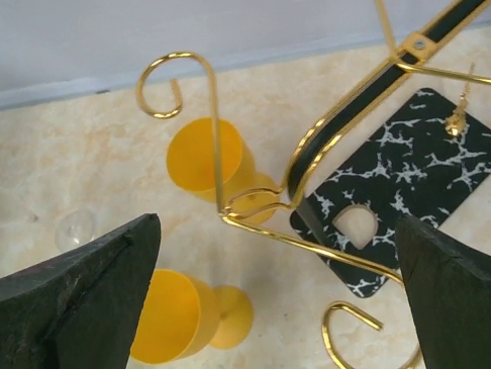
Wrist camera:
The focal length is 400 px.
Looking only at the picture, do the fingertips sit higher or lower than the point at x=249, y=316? higher
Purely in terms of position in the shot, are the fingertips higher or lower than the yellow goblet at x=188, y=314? higher
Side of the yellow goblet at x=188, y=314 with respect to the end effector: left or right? left
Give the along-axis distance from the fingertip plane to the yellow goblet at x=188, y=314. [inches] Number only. 2.2
